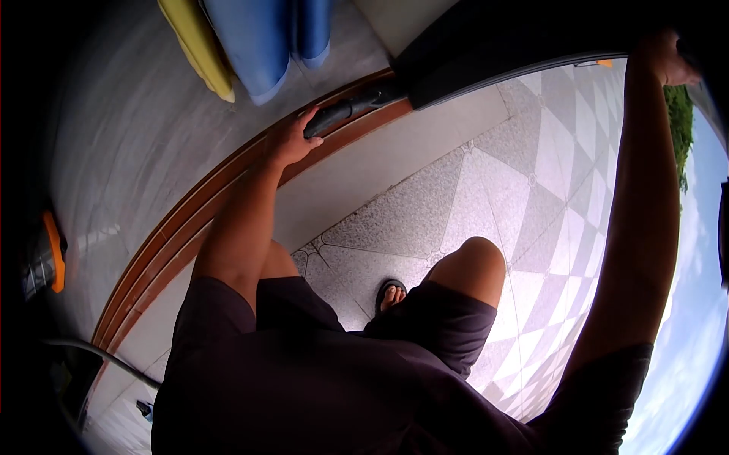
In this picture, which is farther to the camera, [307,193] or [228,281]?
[307,193]

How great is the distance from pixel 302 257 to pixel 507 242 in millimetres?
815

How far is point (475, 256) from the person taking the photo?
43.2 centimetres

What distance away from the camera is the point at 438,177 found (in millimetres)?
717

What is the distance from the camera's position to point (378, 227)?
27.42 inches

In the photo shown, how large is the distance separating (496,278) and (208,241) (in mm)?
491

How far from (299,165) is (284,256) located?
288mm

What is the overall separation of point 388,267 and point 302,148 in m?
0.458

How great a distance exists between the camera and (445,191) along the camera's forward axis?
0.738m

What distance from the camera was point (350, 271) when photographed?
703 mm

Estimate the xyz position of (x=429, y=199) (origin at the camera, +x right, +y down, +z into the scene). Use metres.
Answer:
(0.158, -0.120, 0.726)

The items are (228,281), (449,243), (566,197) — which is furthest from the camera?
(566,197)

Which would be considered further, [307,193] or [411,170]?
[411,170]

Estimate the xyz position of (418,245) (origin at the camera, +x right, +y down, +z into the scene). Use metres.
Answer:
(0.126, 0.027, 0.757)

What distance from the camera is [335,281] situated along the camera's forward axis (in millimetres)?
695

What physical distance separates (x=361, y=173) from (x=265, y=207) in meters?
0.359

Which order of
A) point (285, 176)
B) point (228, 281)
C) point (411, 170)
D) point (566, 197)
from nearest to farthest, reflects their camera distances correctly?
point (228, 281)
point (285, 176)
point (411, 170)
point (566, 197)

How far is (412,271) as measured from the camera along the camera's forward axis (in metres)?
0.777

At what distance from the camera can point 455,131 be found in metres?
0.695

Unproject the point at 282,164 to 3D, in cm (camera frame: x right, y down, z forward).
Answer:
(-17.5, -13.2, 38.4)

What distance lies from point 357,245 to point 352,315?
0.813ft

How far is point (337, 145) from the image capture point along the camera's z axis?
589mm

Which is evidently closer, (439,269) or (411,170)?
(439,269)
